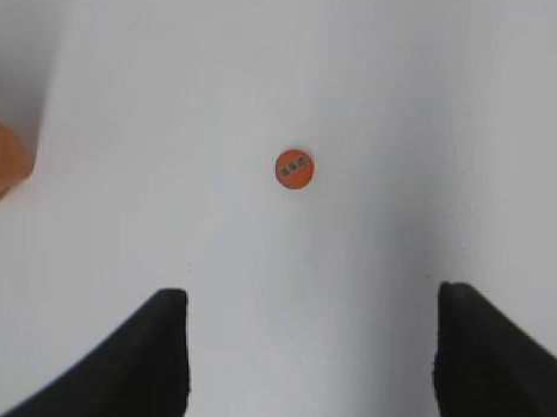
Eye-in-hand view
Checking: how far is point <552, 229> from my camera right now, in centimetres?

Around 43.1 centimetres.

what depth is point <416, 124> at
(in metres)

It's about 0.452 metres away.

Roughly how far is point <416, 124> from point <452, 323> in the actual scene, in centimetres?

That's roughly 36.7 centimetres.

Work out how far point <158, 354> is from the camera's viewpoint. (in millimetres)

98 millimetres.

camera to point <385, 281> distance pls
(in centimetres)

Point <385, 281> sits about 43.2 centimetres away.

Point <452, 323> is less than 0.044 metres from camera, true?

nope

